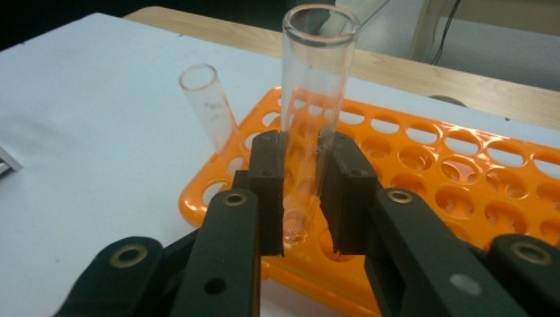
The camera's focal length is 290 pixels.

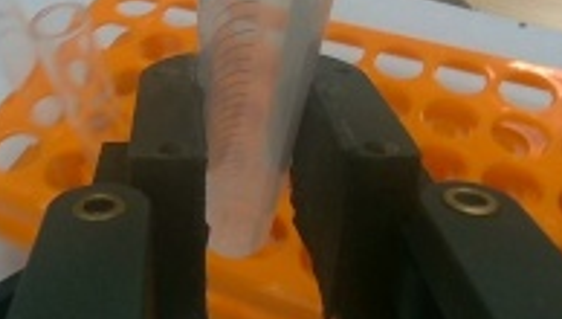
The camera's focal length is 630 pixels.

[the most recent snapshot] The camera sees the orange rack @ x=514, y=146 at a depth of 0.223 m.
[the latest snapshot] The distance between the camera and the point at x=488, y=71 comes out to 0.241 m.
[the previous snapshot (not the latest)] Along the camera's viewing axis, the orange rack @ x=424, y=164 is 0.164 m out.
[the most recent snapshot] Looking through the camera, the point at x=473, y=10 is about 0.346 m away.
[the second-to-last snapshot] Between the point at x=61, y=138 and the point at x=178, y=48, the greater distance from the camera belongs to the point at x=178, y=48.
